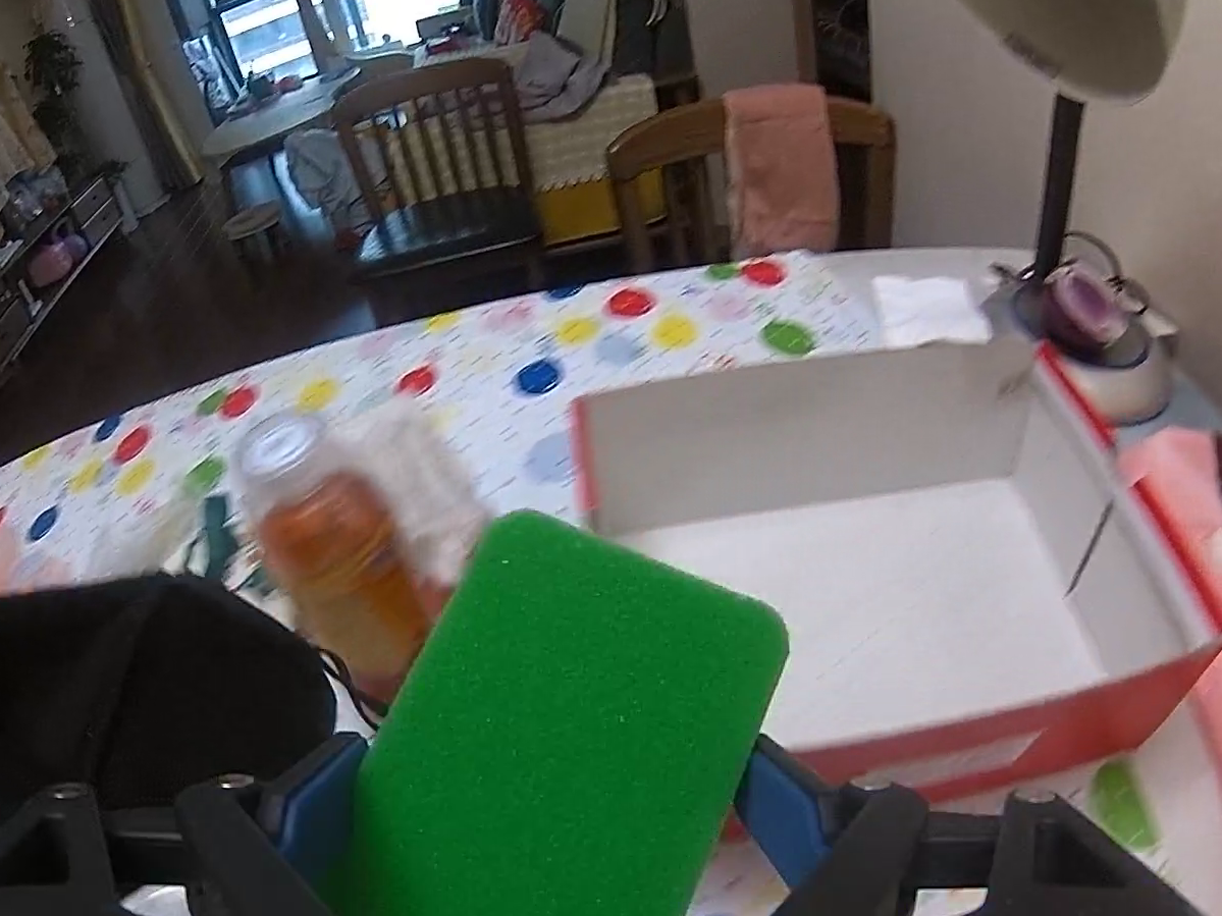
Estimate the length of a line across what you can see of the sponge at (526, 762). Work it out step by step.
Actual size ~ 6.3 cm
Opposite edges: (393, 708), (716, 840)
Size in pixels = sqrt((716 - 393)**2 + (840 - 708)**2) = 349 px
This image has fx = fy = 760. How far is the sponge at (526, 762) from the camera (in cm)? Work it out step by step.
Depth = focal length * actual size / size in pixels = 760 * 6.3 / 349 = 13.7 cm
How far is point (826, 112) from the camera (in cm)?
86.3
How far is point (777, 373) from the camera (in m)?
0.368
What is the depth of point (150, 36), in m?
3.152
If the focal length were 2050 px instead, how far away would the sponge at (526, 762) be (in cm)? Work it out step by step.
Depth = focal length * actual size / size in pixels = 2050 * 6.3 / 349 = 37.0 cm
